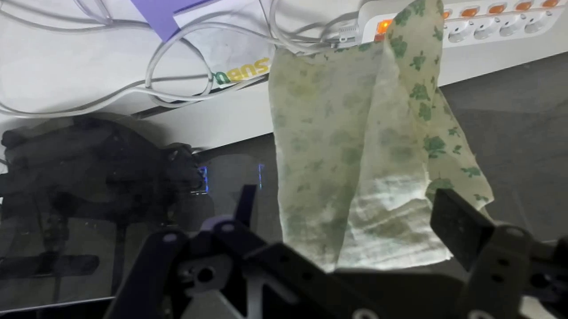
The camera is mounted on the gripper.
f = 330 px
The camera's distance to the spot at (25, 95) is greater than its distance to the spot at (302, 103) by 12.7 inches.
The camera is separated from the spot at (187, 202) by 32.3 inches.
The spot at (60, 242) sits 28.3 inches from the camera.
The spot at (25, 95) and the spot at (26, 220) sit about 11.5 inches from each other.
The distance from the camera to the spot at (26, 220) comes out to 27.4 inches.
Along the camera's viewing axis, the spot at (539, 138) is 26.6 inches out.
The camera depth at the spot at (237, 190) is 30.9 inches.
